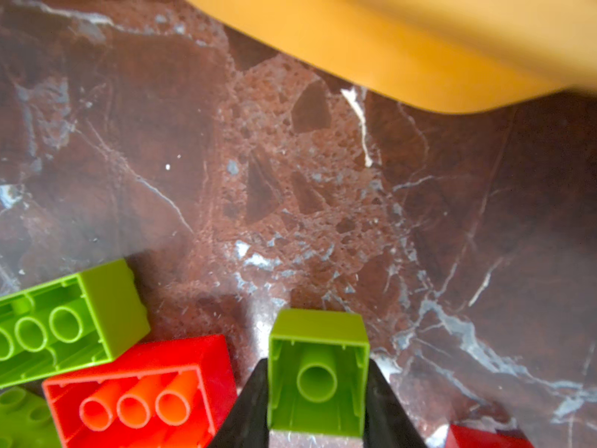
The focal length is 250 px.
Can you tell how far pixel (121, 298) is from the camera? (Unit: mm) Roughly 104 millimetres
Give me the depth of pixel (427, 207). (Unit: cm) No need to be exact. Roughly 9 centimetres
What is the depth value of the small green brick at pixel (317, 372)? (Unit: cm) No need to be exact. Roughly 9 centimetres
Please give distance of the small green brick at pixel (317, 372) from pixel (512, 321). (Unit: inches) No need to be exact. Roughly 3 inches
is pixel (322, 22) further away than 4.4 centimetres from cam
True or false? True
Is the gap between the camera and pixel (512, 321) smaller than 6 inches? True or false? True
